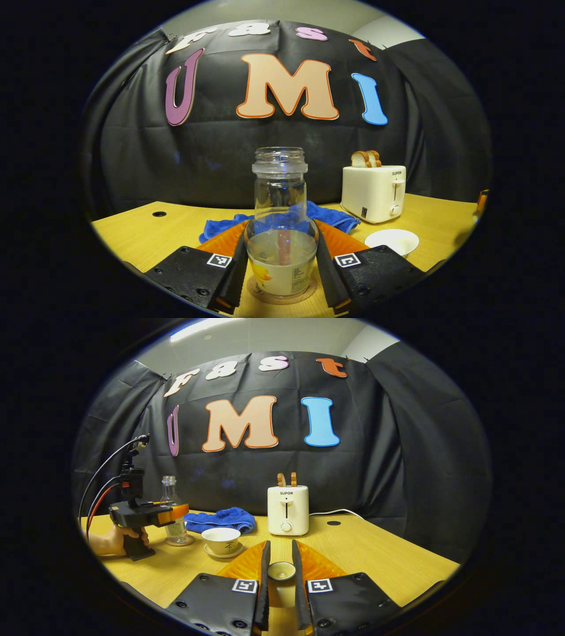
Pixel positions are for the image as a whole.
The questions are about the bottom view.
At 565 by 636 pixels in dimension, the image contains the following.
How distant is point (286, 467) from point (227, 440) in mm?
322

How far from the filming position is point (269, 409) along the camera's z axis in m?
0.606

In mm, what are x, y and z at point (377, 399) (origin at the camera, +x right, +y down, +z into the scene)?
(564, -546, 555)

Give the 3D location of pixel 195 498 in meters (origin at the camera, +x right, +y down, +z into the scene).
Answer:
(-0.487, 0.109, 0.672)

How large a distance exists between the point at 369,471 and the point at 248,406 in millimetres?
703

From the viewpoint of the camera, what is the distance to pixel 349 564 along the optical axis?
0.218 metres

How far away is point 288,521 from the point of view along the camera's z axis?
1.316 feet

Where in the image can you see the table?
(388, 558)

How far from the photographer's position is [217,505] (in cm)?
68.1

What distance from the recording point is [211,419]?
59.3 cm

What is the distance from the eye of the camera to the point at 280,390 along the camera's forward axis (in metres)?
0.605

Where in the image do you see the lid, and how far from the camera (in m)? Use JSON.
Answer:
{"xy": [281, 570], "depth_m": 0.102}

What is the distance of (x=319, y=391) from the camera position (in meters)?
0.604

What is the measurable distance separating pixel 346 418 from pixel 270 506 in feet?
1.970

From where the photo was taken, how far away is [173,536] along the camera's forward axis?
0.867 ft

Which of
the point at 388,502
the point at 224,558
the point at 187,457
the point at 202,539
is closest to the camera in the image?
the point at 224,558

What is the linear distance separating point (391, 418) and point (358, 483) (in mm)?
488

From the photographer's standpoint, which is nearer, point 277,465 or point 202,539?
point 202,539

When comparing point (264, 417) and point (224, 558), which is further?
point (264, 417)
